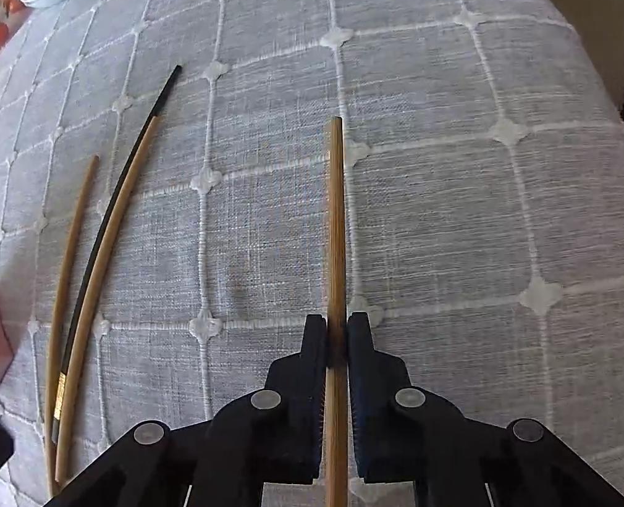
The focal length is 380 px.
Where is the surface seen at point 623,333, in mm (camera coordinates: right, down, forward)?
(121, 34, 110)

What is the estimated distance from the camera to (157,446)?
0.066m

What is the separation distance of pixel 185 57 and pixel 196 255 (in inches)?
4.96

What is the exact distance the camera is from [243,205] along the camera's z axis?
17.2cm

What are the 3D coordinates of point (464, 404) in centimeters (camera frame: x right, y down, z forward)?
(5.6, 5.8, 12.7)

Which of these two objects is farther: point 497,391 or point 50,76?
point 50,76

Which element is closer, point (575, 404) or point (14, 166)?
point (575, 404)

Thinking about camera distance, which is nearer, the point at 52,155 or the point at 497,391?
the point at 497,391

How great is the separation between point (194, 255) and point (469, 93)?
147mm

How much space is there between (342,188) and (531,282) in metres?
0.082

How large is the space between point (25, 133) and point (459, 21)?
335mm

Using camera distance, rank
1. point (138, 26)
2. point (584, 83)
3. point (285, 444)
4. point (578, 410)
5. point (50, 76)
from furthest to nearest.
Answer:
point (50, 76), point (138, 26), point (584, 83), point (578, 410), point (285, 444)

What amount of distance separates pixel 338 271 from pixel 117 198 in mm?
135

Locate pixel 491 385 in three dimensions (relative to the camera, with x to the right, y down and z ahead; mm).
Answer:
(66, 51, 125)

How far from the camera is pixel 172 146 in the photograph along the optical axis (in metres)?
0.192

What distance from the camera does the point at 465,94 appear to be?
0.149 meters

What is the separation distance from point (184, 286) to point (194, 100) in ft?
0.335

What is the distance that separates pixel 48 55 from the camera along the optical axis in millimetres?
263

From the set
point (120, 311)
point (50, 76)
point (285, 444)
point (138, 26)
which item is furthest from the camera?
point (50, 76)

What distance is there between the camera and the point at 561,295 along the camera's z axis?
0.400 ft

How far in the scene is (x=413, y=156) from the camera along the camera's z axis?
5.97 inches

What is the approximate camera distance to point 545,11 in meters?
0.143

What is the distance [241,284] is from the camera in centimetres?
16.4
